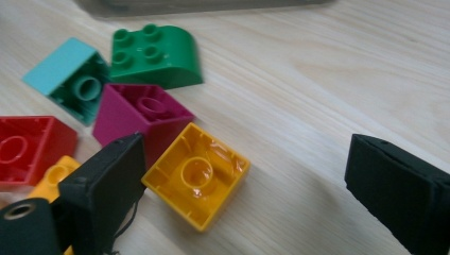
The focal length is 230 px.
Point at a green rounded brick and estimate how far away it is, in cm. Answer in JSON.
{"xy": [153, 56], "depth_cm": 11.9}
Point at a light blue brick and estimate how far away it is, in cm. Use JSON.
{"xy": [69, 77], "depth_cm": 10.8}
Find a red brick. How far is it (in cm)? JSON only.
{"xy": [30, 146], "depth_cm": 10.4}
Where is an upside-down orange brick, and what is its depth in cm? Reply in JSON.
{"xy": [196, 175], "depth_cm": 10.1}
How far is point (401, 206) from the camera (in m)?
0.065
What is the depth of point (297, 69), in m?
0.140
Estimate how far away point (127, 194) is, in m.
0.073
